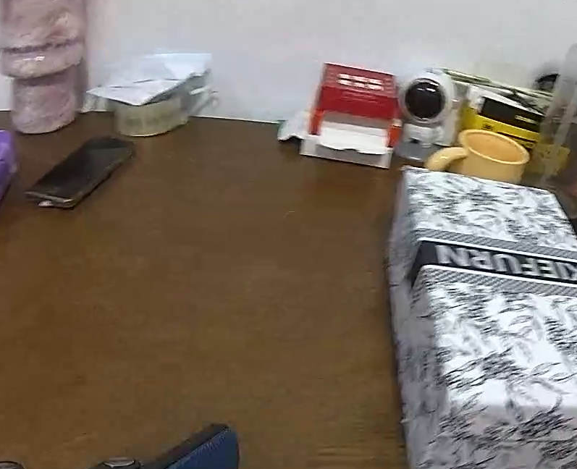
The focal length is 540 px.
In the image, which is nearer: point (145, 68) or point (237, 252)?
point (237, 252)

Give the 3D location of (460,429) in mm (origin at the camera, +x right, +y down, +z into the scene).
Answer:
(98, 114, 290)

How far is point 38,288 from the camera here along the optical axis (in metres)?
0.463

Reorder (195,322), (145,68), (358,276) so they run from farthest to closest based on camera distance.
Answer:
(145,68)
(358,276)
(195,322)

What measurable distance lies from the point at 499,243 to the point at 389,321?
0.405 ft

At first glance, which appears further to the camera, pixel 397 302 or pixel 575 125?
pixel 575 125

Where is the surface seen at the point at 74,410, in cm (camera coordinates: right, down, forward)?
(-16.5, 12.3, 36.6)

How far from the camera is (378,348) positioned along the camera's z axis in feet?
1.449

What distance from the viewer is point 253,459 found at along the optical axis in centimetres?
34.9

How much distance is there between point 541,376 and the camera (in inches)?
11.44

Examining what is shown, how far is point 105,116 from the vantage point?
745mm

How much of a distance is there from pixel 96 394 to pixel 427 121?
1.760 feet

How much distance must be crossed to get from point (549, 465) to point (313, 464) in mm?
166

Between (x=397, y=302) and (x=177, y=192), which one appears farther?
(x=177, y=192)

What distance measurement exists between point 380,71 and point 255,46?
178 millimetres

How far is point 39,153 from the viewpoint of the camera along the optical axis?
2.148 ft

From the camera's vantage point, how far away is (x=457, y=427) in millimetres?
289

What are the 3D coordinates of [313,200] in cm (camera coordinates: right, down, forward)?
(2.7, -3.8, 61.2)

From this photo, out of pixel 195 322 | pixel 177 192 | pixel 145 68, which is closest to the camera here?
pixel 195 322

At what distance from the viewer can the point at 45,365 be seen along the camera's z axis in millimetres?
397

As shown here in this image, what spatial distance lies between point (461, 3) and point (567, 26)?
15.9cm

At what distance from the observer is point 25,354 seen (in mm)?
403

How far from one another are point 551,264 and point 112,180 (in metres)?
0.478
